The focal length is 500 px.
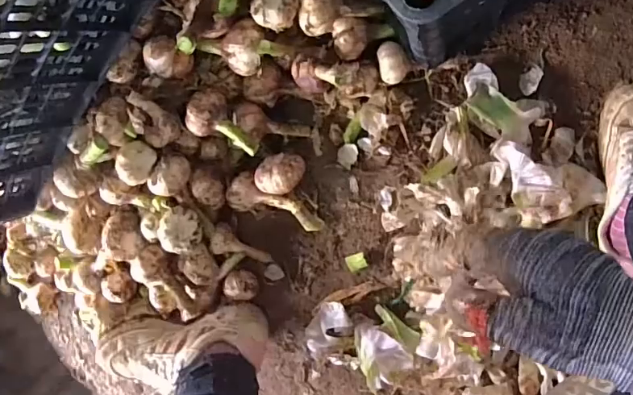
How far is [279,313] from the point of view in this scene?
0.682 meters

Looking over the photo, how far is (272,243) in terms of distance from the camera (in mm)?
665

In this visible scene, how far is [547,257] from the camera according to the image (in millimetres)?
219

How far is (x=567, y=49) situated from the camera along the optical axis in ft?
1.728

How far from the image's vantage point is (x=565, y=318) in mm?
201

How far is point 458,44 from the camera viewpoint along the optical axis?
0.544 meters

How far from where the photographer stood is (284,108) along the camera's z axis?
0.625 meters

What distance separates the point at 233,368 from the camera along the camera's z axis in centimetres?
56.2

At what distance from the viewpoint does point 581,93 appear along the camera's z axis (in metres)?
0.530

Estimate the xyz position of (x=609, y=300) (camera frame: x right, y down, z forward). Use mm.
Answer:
(133, 46, 196)
